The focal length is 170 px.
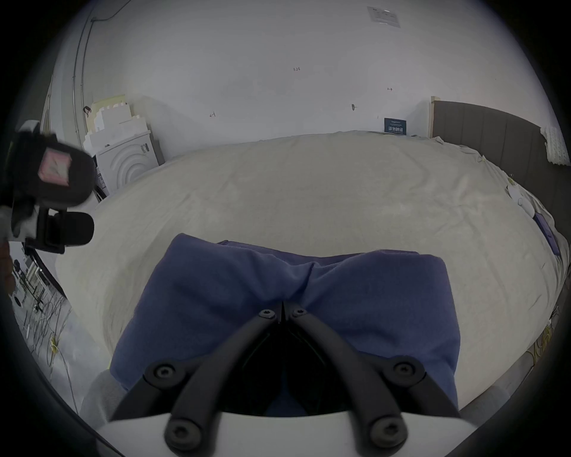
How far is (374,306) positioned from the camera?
0.334 feet

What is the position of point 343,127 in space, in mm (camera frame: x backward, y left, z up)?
(-948, -378, 667)

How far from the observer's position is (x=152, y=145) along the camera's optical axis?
3.421 ft

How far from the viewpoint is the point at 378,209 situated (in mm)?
215

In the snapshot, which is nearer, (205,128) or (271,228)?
(271,228)

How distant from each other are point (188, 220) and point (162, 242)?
5.9 centimetres

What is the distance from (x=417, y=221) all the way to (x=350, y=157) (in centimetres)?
28.3

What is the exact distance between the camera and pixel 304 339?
2.68 inches

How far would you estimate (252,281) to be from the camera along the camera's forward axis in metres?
0.12

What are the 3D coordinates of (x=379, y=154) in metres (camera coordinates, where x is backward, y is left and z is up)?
(-0.416, -0.275, 0.218)

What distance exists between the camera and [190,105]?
0.92m

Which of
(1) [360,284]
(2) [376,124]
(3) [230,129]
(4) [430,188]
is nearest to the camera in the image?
(1) [360,284]

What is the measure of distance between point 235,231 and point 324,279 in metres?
0.14

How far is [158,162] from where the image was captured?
1179 mm

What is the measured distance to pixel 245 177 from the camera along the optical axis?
0.36 metres

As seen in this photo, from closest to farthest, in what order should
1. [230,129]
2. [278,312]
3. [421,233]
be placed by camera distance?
[278,312], [421,233], [230,129]

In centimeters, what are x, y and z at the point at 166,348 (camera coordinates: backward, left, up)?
(-8.7, 9.2, -9.3)

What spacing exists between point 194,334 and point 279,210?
0.616 feet

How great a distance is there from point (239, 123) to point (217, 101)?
0.799 ft

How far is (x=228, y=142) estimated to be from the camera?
3.608 feet

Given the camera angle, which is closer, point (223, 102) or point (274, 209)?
point (274, 209)

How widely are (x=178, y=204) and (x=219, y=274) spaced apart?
0.27 m

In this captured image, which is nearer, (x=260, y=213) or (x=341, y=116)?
(x=260, y=213)
